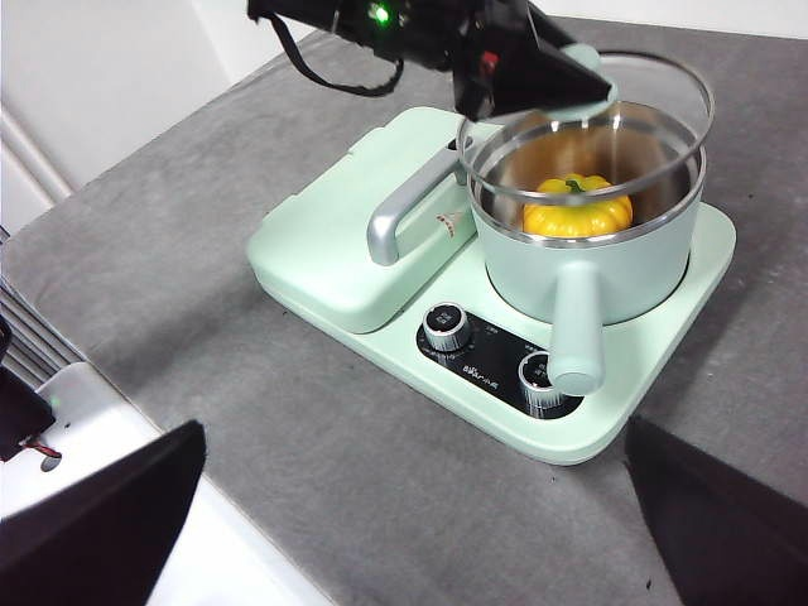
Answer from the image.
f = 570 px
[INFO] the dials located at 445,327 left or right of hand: right
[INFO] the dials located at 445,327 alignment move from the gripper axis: right 2 centimetres and down 9 centimetres
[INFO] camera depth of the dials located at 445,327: 41 centimetres
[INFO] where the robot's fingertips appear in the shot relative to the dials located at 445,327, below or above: below
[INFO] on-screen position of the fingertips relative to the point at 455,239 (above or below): below
